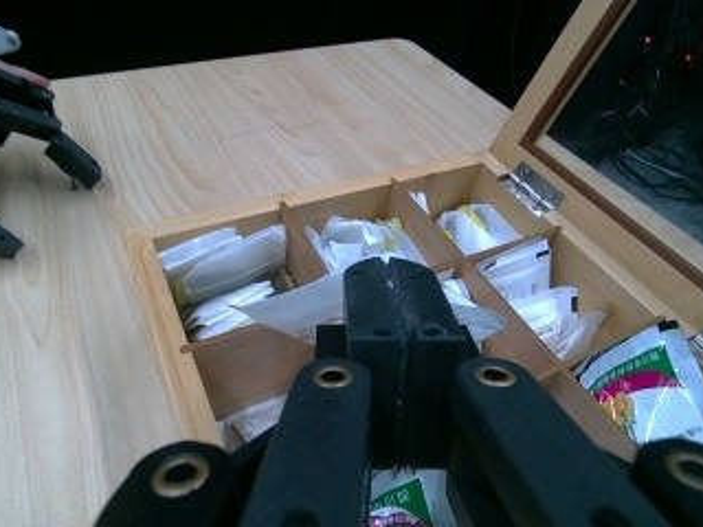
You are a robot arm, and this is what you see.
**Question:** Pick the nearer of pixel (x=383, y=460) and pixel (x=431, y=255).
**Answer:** pixel (x=383, y=460)

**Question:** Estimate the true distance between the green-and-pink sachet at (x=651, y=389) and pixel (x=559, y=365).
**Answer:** approximately 2.1 inches

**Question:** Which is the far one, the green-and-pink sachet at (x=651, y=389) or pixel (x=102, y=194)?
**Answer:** pixel (x=102, y=194)

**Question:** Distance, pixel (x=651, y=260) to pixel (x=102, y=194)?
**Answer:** approximately 14.2 inches

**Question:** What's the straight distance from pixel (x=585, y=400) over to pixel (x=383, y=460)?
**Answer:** approximately 5.8 inches

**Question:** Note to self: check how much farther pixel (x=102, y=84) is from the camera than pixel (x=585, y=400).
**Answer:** approximately 10.6 inches

